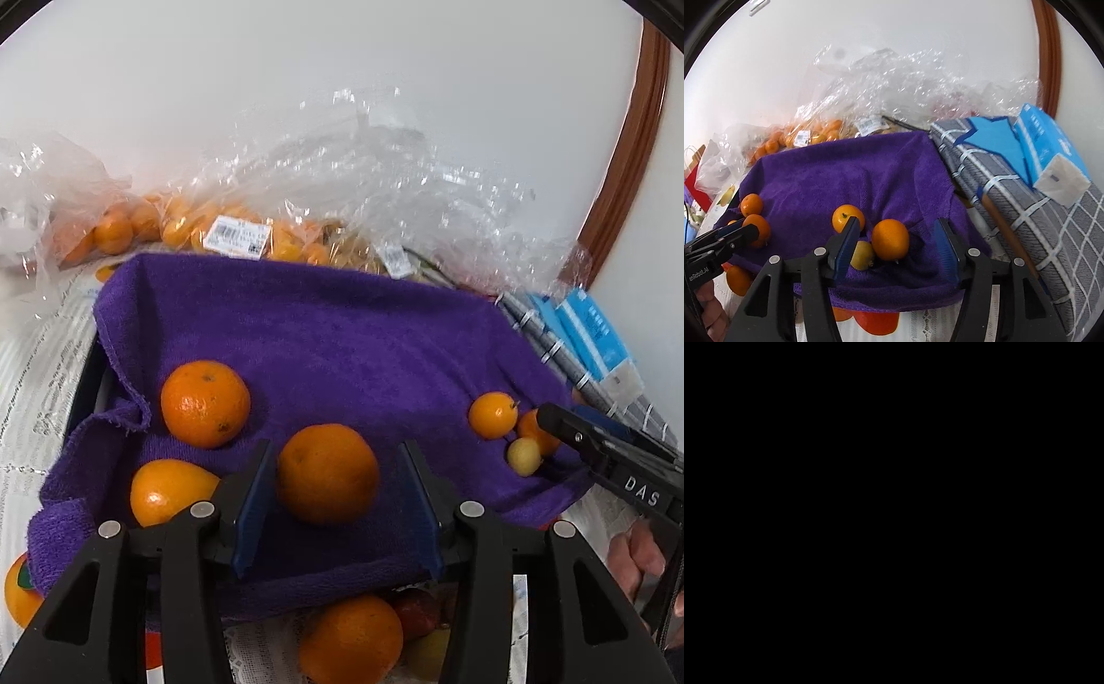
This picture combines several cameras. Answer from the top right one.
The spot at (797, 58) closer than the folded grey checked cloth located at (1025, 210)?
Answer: no
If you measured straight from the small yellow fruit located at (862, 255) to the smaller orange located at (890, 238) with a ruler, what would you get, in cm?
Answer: 2.7 centimetres
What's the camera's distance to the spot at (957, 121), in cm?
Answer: 20.8 centimetres
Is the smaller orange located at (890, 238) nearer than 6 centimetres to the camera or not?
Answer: no
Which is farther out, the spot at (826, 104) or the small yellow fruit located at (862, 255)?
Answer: the spot at (826, 104)
